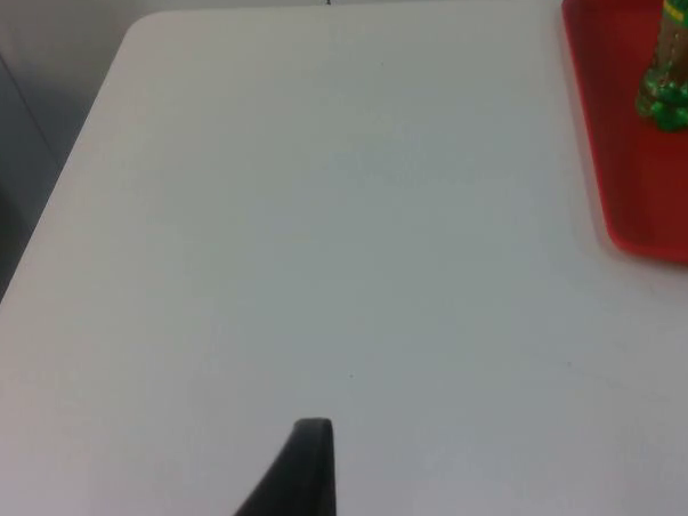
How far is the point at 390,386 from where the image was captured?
44.2 centimetres

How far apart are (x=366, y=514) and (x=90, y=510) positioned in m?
0.16

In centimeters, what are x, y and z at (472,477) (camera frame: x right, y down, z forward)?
(7.4, 12.6, 39.9)

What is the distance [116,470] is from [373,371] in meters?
0.17

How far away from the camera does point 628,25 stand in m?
0.68

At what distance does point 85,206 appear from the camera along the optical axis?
1.882 feet

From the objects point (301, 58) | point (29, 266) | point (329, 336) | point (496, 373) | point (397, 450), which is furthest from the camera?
point (301, 58)

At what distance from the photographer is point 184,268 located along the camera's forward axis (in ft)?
1.71

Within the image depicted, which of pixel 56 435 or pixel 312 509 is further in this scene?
pixel 56 435

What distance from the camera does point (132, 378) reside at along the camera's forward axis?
0.46 meters

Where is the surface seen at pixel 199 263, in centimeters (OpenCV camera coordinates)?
(-10.8, 0.4, 52.4)

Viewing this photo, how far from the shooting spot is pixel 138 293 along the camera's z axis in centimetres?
50.8

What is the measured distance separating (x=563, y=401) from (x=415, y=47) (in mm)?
394

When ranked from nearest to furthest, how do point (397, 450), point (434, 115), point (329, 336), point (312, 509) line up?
1. point (312, 509)
2. point (397, 450)
3. point (329, 336)
4. point (434, 115)

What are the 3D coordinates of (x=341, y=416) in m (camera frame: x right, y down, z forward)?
(-0.001, 0.098, 0.432)

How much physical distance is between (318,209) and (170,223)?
0.12 meters

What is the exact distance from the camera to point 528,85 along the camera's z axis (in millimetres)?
631

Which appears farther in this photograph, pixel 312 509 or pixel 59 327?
pixel 59 327

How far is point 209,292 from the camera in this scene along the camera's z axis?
1.654 feet

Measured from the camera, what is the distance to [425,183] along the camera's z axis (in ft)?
1.84

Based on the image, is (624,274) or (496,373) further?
(624,274)

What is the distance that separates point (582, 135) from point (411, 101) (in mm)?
150

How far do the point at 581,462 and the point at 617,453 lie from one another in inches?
0.87
